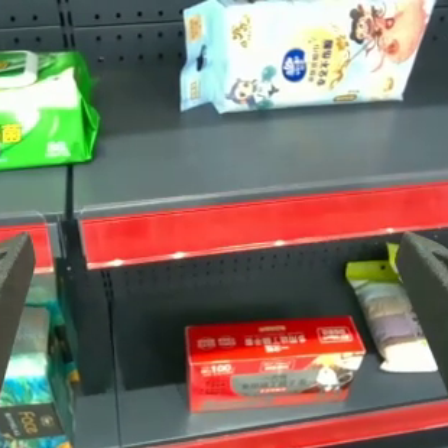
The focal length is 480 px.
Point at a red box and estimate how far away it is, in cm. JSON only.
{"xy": [281, 362], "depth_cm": 63.2}
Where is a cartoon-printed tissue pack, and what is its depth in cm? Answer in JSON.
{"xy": [281, 52], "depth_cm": 45.8}
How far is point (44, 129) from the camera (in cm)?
40.0
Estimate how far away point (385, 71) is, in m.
0.487
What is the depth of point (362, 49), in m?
0.467
